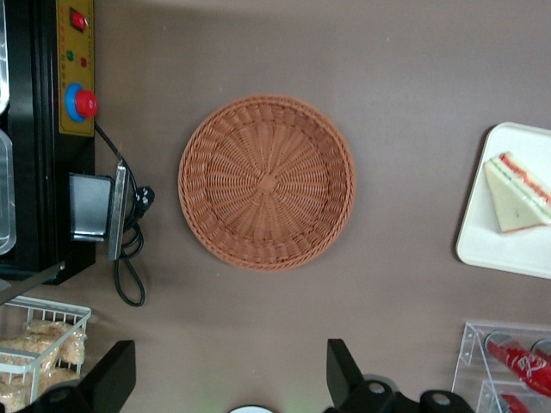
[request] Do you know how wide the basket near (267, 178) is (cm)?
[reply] 28.9 cm
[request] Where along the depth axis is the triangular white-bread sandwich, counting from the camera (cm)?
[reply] 54.9 cm
